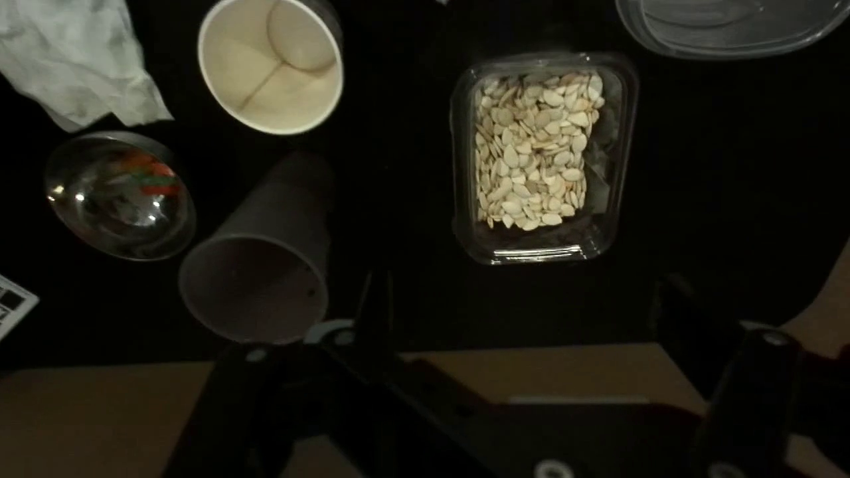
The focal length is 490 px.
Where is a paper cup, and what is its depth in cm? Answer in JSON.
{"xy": [269, 40], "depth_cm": 39.2}
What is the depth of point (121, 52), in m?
0.388
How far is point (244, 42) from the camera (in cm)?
35.2
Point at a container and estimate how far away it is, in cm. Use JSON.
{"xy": [574, 241], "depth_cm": 45.4}
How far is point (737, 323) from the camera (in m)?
0.127
